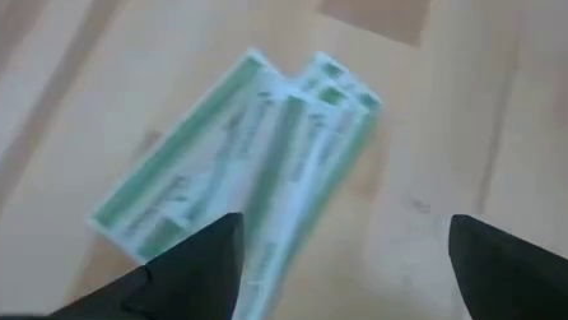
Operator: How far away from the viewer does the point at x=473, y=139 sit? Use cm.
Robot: 16.8 centimeters
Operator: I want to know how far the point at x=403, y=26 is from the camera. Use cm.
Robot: 18.1 centimeters
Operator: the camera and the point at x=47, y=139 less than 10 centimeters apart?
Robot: nope
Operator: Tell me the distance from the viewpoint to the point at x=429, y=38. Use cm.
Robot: 18.0 centimeters
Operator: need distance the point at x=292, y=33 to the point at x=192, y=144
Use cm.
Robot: 6.4 centimeters
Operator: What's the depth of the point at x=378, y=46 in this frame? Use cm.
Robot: 17.8 centimeters
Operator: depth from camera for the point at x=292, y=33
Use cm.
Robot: 17.8 centimeters
